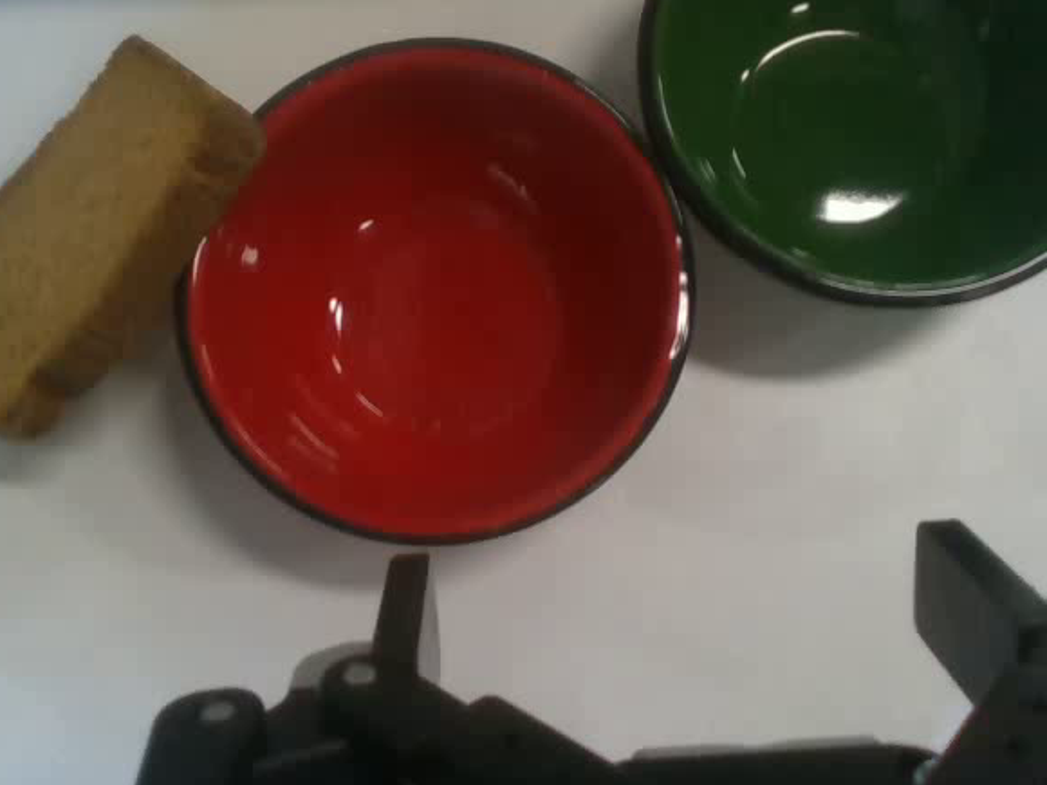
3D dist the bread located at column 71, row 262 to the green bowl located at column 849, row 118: 265 mm
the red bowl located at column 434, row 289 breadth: 147 mm
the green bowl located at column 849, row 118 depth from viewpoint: 385 mm
